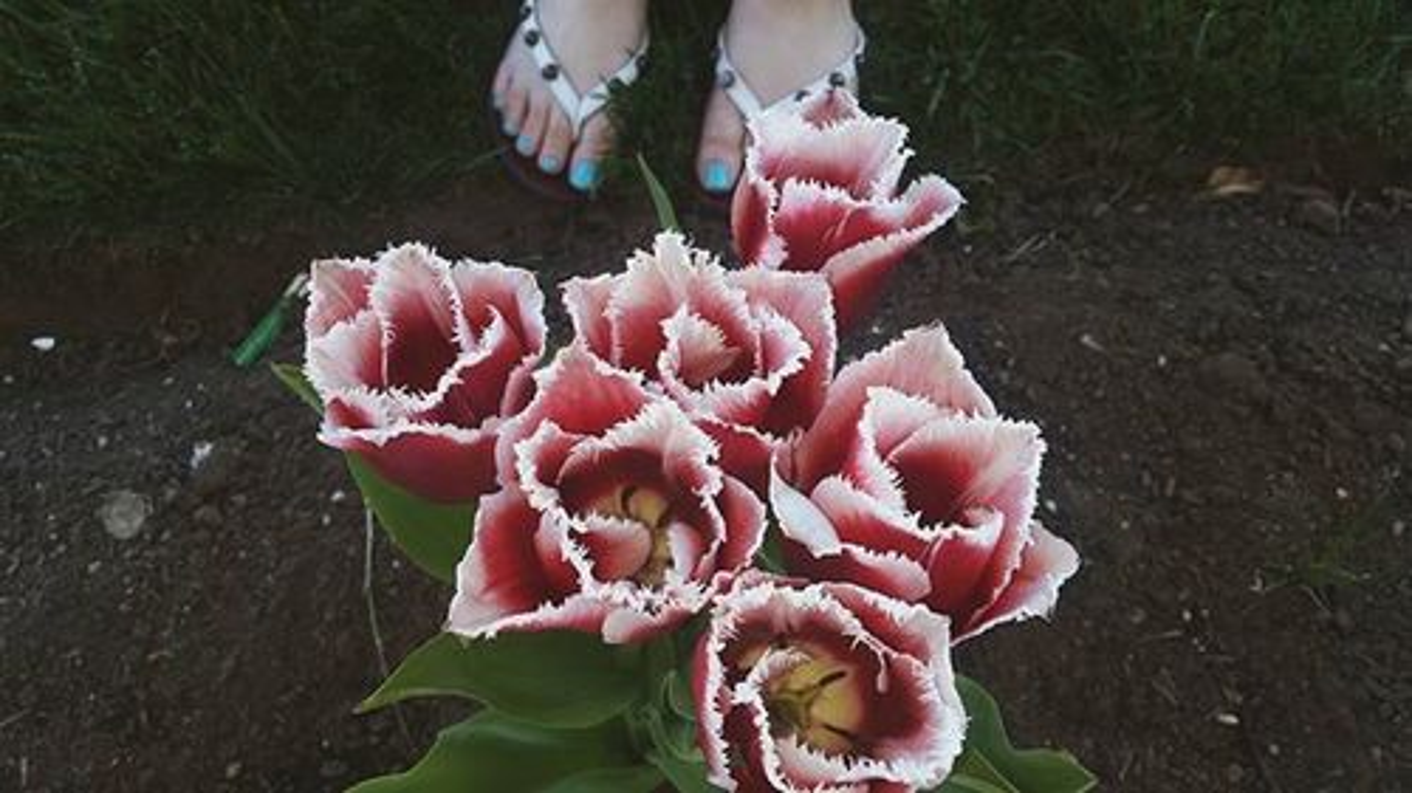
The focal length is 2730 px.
Planning a pinch grasp on the tulip center at <648, 520>: how wide is it?
A) 5.8 centimetres B) 2.6 centimetres
Answer: B
Is the red and white tulip at <602, 515>'s width under 10 centimetres?
A) Yes B) No
Answer: A
So how far away from us is the green leaf at <518, 675> in this picture?
A) 161.3 centimetres B) 20.2 centimetres C) 80.7 centimetres D) 40.4 centimetres
Answer: C
How far back from the lens is the dark red petal at <893, 371>?
A) 132.5 centimetres B) 71.7 centimetres
Answer: B
